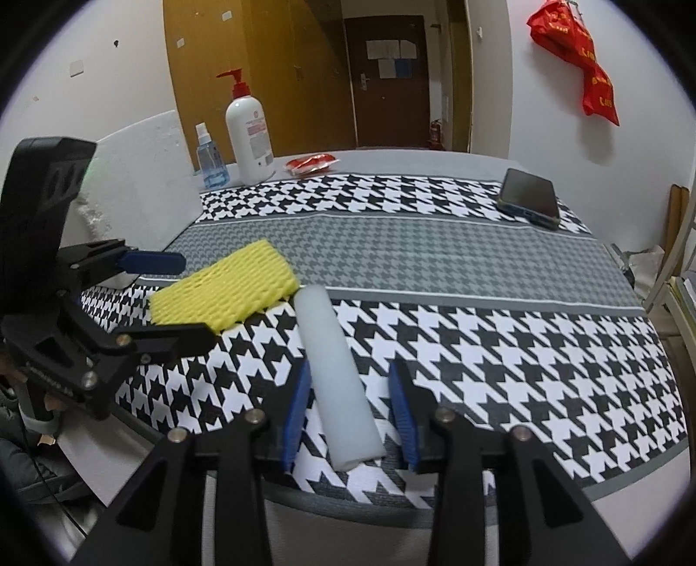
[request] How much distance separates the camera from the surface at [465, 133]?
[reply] 2.072 m.
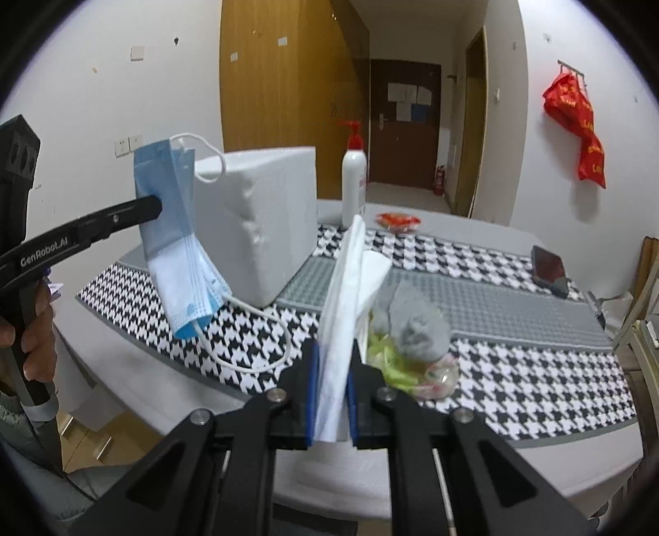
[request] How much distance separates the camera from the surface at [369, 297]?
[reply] 0.149 m.
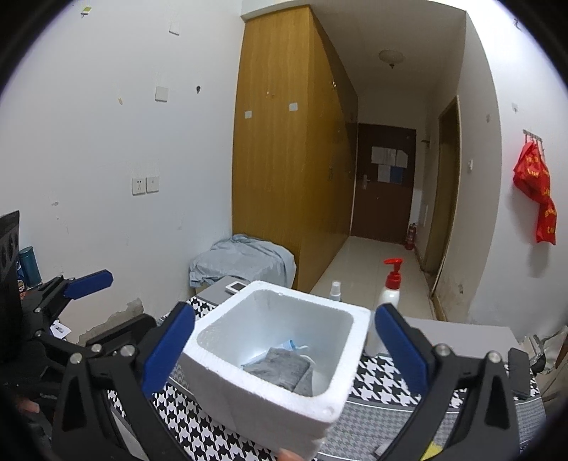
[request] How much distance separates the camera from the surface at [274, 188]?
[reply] 1.487 m.
